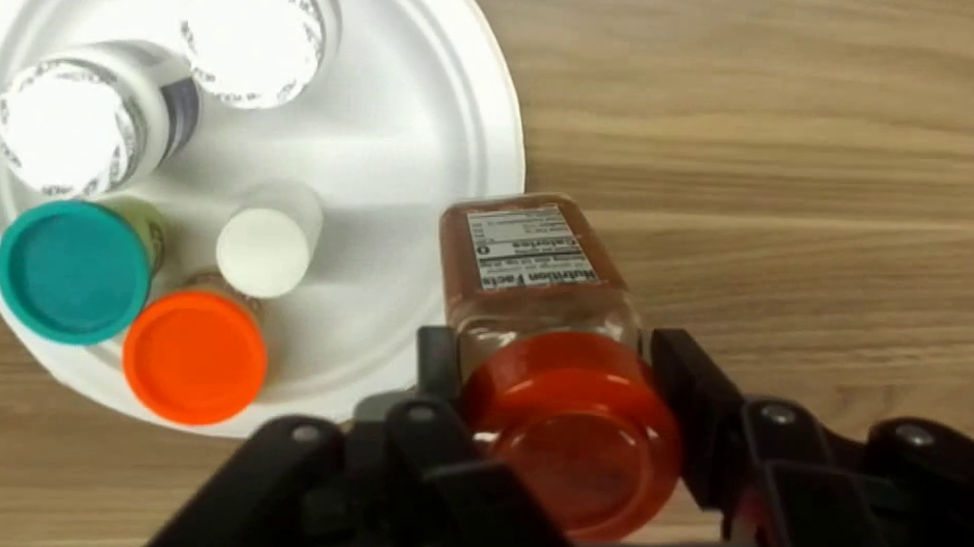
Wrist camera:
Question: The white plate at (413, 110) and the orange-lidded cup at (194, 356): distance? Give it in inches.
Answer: Approximately 5.0 in.

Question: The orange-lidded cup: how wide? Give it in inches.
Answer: Looks like 2.0 in.

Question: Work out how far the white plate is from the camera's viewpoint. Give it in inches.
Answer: 11.9 in.

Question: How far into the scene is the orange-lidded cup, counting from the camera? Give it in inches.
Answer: Estimated at 10.9 in.

